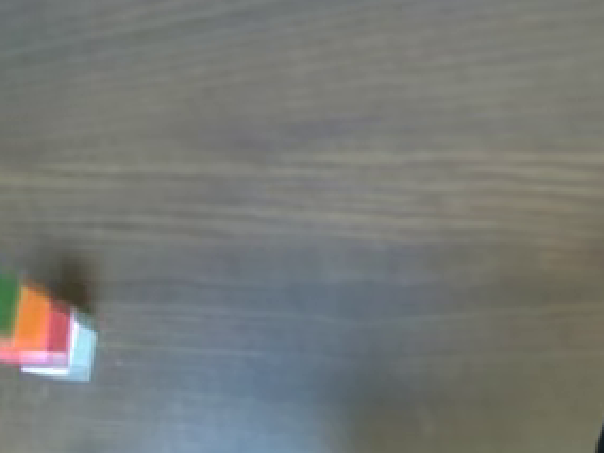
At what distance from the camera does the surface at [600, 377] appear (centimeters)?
around 33.0 cm
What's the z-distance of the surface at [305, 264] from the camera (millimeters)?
around 366 mm
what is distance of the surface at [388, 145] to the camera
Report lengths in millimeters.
around 385 mm
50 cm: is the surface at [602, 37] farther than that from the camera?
no
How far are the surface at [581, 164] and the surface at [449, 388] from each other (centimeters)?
around 13.5 cm
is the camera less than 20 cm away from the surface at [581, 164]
no
